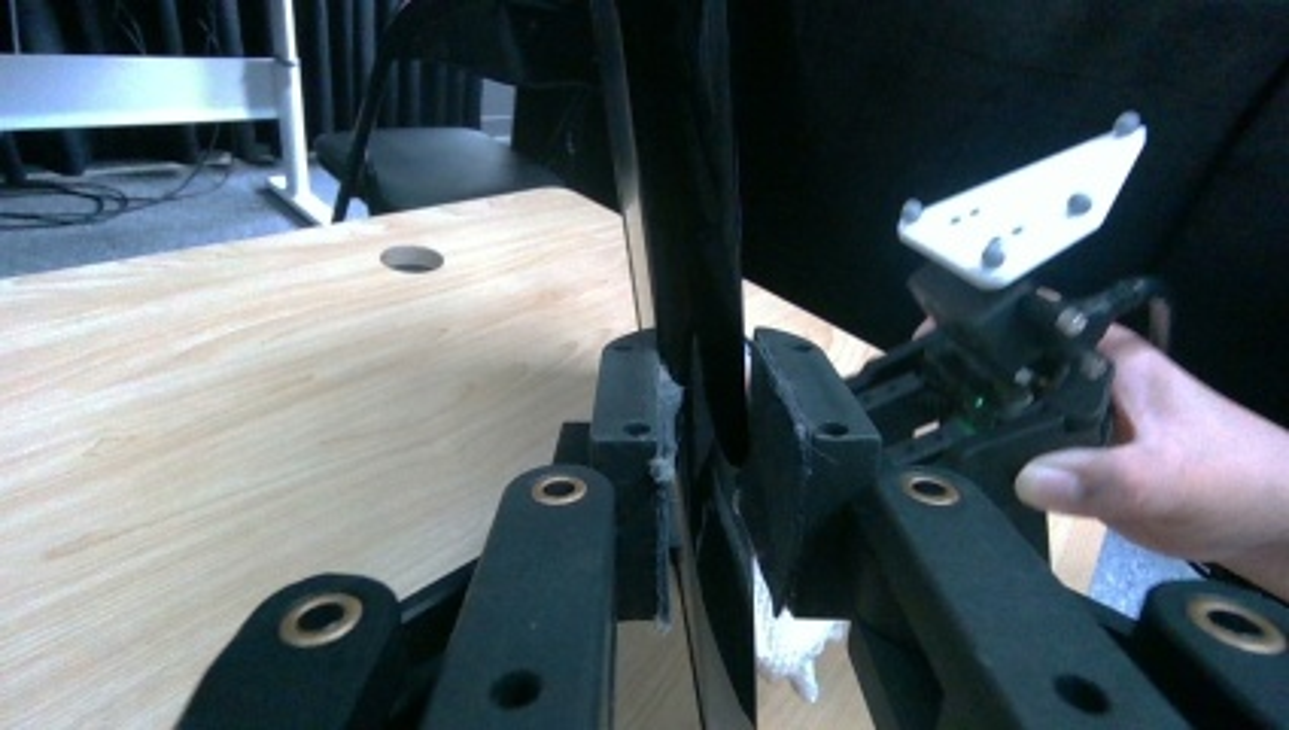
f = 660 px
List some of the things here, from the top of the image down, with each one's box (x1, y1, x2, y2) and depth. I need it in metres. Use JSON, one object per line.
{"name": "black chair", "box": [316, 0, 596, 222], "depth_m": 1.009}
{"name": "black curtain", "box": [0, 0, 480, 179], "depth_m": 1.910}
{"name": "white metal frame", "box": [0, 0, 331, 222], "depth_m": 1.395}
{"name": "black curtain", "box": [733, 0, 1289, 426], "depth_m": 1.269}
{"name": "black cable", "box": [0, 125, 234, 231], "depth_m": 1.674}

